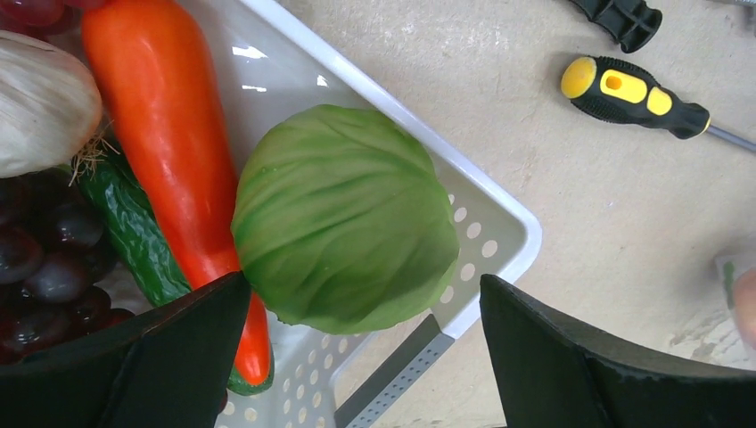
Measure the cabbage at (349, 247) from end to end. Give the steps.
Actual size ≈ 8.5 cm
Opposite edges: (309, 110), (373, 330)
Size in pixels = √((373 - 309)² + (330 - 110)²) = 229 px
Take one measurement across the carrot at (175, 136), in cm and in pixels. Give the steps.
Actual size ≈ 3.8 cm
Opposite edges: (125, 155), (223, 118)
Size in pixels = √((223 - 125)² + (155 - 118)²) = 105 px
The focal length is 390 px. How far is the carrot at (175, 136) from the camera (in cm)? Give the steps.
Depth = focal length × actual size / size in pixels = 390 × 3.8 / 105 = 14.1 cm
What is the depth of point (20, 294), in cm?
14.4
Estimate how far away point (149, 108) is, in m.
0.133
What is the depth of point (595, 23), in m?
0.197
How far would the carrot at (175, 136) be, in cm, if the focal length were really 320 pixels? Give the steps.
Depth = focal length × actual size / size in pixels = 320 × 3.8 / 105 = 11.6 cm
